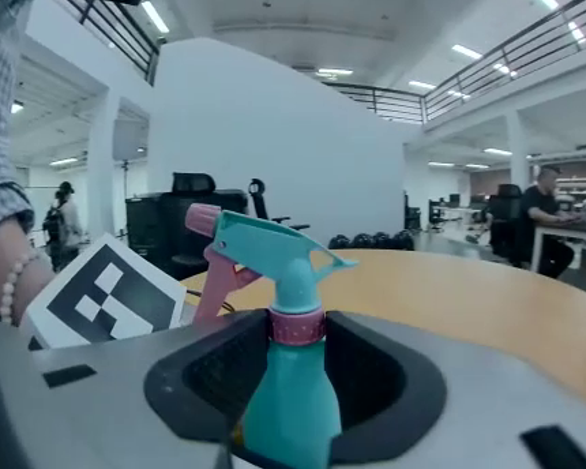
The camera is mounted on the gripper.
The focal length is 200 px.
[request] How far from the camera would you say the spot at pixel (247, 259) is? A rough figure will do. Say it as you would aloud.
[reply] Eleven centimetres
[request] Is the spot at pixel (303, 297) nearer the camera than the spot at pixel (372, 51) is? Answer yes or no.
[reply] Yes
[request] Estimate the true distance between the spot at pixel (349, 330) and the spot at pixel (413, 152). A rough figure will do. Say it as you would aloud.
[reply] Five hundred thirty-three centimetres
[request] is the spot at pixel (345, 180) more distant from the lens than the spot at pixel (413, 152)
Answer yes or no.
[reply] No
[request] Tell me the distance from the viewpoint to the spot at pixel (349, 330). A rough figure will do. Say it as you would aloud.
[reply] Nine centimetres
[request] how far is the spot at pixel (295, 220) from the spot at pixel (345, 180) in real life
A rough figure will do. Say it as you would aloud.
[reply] Ninety centimetres
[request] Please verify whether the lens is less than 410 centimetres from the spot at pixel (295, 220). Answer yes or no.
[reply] Yes
